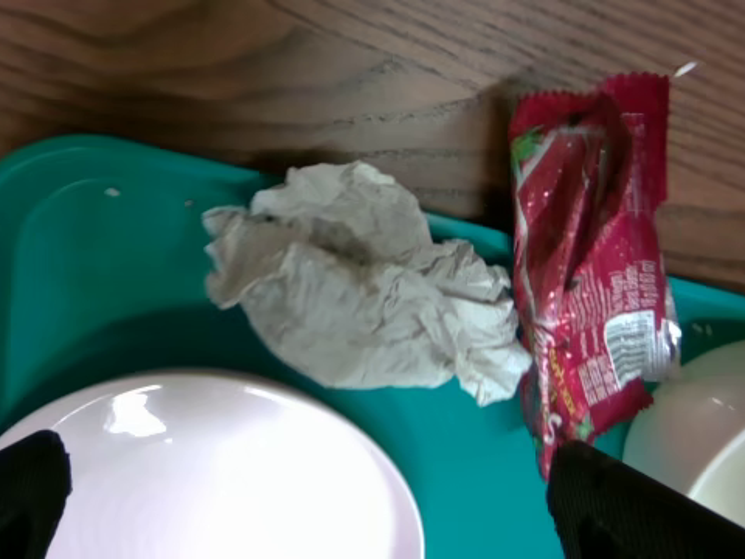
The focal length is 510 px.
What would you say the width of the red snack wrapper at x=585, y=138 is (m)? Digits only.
0.051
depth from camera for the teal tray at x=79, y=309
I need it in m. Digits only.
0.182
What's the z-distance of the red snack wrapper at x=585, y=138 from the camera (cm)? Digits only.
14.2
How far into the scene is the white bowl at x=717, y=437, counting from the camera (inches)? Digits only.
6.8
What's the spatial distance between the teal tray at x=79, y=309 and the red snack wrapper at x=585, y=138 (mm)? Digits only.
174
